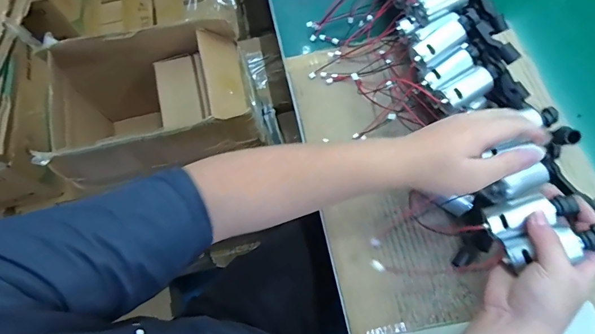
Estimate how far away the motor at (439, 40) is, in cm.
42.3
